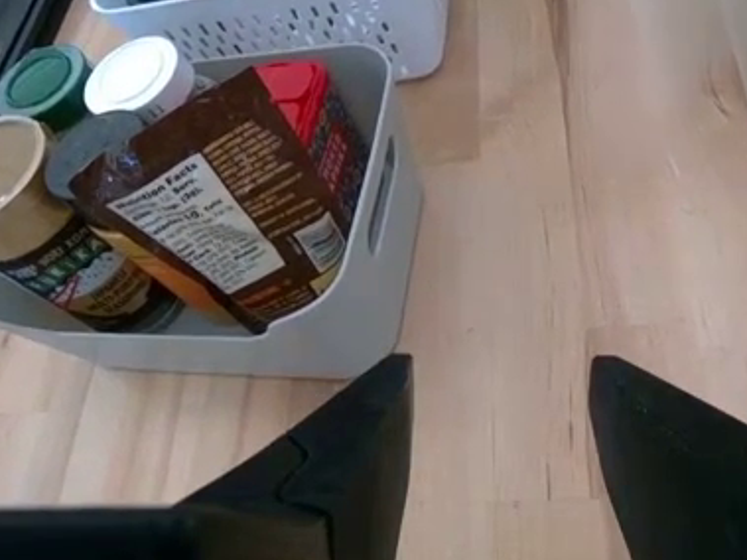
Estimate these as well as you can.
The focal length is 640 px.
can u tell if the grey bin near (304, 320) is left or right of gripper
left
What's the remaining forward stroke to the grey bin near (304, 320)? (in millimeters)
115 millimeters
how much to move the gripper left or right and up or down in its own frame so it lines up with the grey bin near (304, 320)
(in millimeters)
left 62 millimeters, down 38 millimeters
